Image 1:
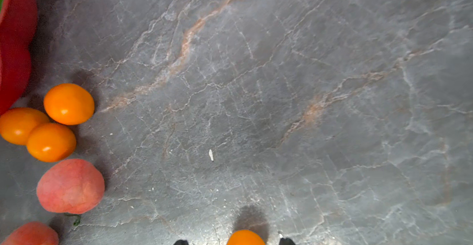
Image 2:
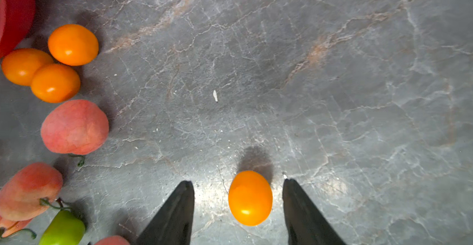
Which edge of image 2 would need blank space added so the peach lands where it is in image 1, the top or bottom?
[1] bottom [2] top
[2] top
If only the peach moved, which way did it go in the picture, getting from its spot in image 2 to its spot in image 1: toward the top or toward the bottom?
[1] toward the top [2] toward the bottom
[2] toward the bottom
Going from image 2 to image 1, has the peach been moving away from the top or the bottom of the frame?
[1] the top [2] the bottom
[1] the top
